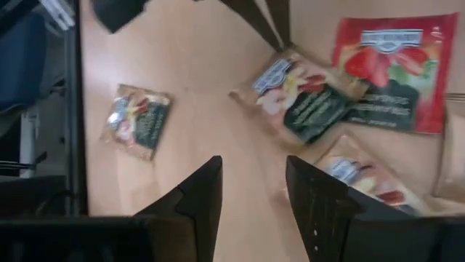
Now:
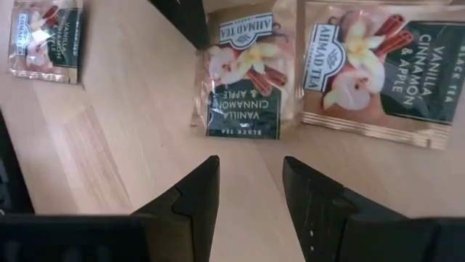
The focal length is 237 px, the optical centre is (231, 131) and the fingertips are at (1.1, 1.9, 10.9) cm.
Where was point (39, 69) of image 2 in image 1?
[123, 142]
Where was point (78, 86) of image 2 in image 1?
[149, 163]
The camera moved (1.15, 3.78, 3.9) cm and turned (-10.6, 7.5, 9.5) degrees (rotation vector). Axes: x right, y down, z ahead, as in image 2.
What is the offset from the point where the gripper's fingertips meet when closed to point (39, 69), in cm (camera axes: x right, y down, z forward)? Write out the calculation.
Match in image 1: (123, 142)
Lens distortion: small
With the camera's turn undone = (123, 142) rotated by (10.6, -7.5, -9.5) degrees = (83, 119)
Shift in y = 119 - 69 = 50 px
Pixels from centre = 119 - 131 = -12 px
Depth = (focal length · move down - pixels from centre · move ahead) / shift = (237 · 3.78 - (-12) · 3.9) / 50 = (895.86 - (-46.8)) / 50 = 942.66 / 50 = 18.9 cm
Right of the camera ≈ -15.5 cm
Down from the camera ≈ -5.0 cm
Offset = (right, down, depth) - fingertips = (-15.5, -5.0, 18.9) - (1.1, 1.9, 10.9) = (-16.6, -6.9, 8.0) cm
Is that point where the fingertips would close? no
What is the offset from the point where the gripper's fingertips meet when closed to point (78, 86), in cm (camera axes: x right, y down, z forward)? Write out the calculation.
Match in image 1: (149, 163)
Lens distortion: small
With the camera's turn undone = (149, 163) rotated by (10.6, -7.5, -9.5) degrees = (117, 136)
Shift in y = 136 - 86 = 50 px
Pixels from centre = 136 - 131 = 5 px
Depth = (focal length · move down - pixels from centre · move ahead) / shift = (237 · 3.78 - 5 · 3.9) / 50 = (895.86 - 19.5) / 50 = 876.36 / 50 = 17.5 cm
Right of the camera ≈ -11.5 cm
Down from the camera ≈ -3.3 cm
Offset = (right, down, depth) - fingertips = (-11.5, -3.3, 17.5) - (1.1, 1.9, 10.9) = (-12.6, -5.2, 6.6) cm
Is that point where the fingertips would close? no
